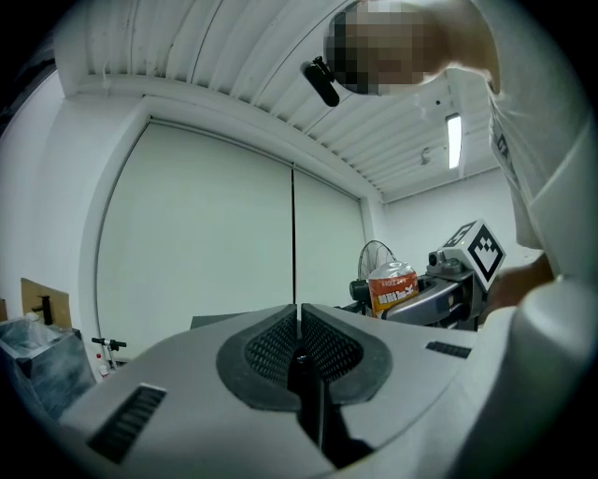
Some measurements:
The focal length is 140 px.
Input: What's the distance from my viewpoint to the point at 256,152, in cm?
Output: 137.1 cm
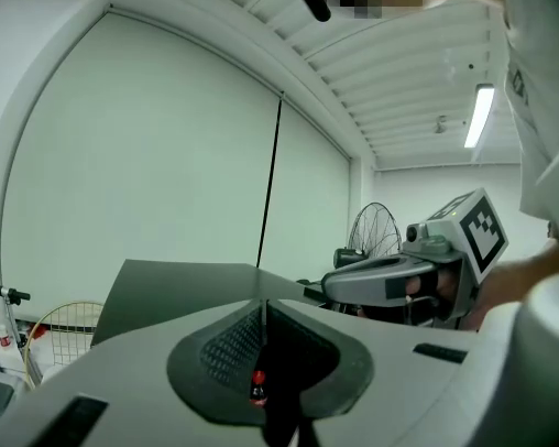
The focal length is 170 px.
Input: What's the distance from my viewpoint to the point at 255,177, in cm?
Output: 126.6 cm
